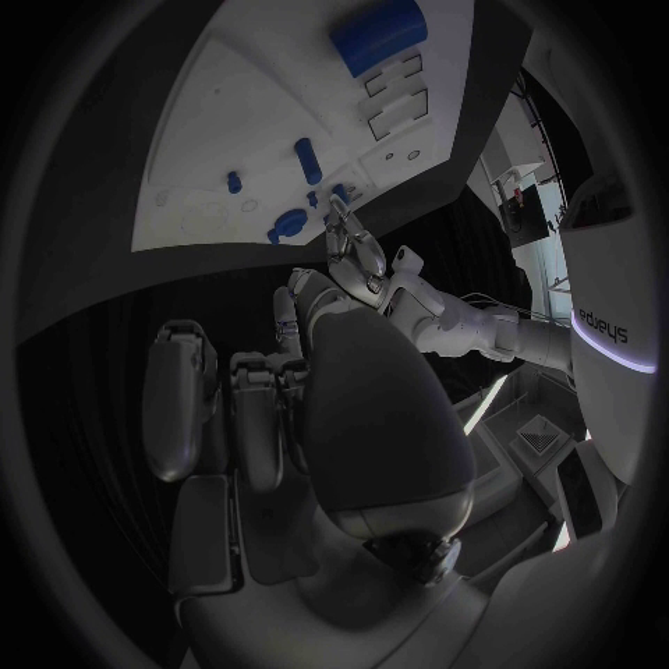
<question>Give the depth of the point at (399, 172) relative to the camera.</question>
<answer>Depth: 271 mm.</answer>
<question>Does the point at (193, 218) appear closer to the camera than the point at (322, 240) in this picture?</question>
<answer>Yes.</answer>
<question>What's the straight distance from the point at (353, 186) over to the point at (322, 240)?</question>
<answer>Best guess: 246 mm.</answer>
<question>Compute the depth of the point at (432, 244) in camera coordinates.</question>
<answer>1047 mm or so.</answer>
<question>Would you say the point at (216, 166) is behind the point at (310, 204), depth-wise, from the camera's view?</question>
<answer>No.</answer>
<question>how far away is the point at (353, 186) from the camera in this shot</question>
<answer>I'd say 272 mm.</answer>
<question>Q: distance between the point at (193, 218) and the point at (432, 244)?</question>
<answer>Straight line: 1254 mm.</answer>
